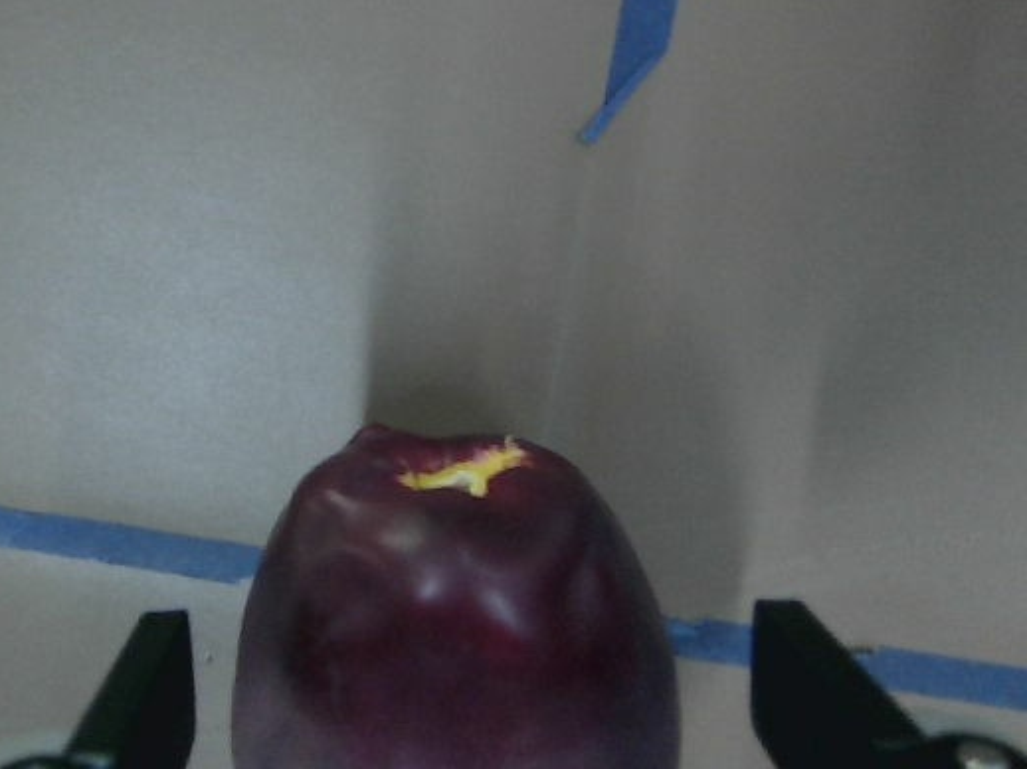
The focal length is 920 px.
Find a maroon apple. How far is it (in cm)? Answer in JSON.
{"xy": [454, 609], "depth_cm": 14.1}
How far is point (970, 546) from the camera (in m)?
0.180
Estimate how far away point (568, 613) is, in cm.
14.4
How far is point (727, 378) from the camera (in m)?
0.178
